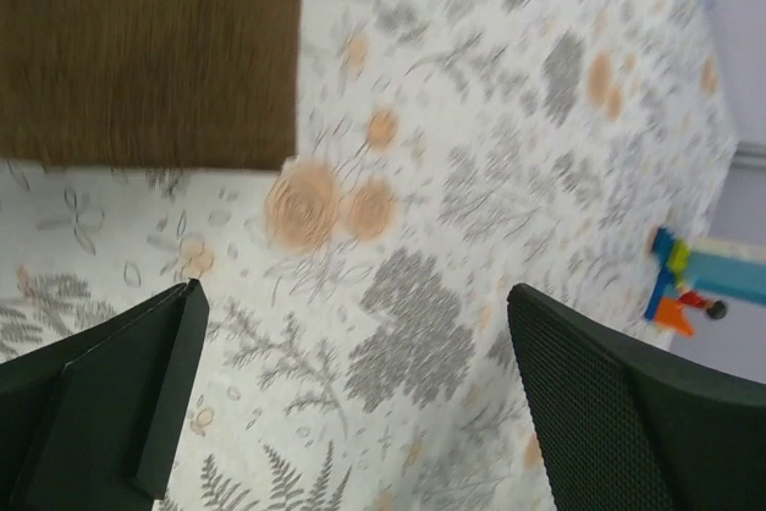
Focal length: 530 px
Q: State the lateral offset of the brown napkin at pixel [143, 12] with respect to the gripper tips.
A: left by 0.05 m
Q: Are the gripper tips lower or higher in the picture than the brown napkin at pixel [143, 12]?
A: lower
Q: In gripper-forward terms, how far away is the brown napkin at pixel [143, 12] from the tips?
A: 0.05 m
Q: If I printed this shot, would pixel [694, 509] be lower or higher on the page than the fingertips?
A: lower
